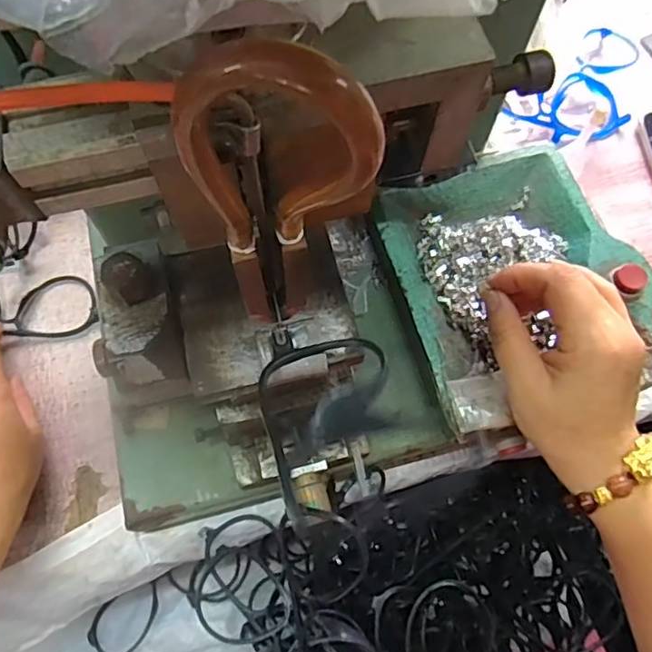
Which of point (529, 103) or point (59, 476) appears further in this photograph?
point (529, 103)

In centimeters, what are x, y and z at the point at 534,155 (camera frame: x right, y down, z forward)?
(15.3, -12.6, 43.0)

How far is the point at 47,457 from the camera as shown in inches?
16.38

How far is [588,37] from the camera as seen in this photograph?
0.548 m

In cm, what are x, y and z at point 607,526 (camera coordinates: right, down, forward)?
(15.8, 11.2, 34.1)

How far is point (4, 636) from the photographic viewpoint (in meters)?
0.421

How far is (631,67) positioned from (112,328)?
1.726 feet

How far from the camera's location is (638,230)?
495 mm

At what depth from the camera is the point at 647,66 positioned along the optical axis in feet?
1.774

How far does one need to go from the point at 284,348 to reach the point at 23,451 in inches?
9.03

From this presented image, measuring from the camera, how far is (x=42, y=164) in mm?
153

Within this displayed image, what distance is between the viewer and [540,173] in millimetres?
430

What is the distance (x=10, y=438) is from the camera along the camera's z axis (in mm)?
371

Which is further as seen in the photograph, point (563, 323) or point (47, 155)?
point (563, 323)

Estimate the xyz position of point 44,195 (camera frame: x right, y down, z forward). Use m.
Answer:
(-0.084, -0.039, 0.167)

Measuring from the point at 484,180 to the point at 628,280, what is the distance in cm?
11.9

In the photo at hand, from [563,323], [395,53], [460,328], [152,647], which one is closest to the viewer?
[395,53]

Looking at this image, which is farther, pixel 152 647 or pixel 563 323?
pixel 152 647

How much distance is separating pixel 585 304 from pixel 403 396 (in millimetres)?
133

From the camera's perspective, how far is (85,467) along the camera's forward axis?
41.8 centimetres

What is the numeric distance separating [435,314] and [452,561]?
18.5cm

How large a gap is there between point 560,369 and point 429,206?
6.27 inches

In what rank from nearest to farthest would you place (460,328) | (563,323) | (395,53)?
1. (395,53)
2. (563,323)
3. (460,328)
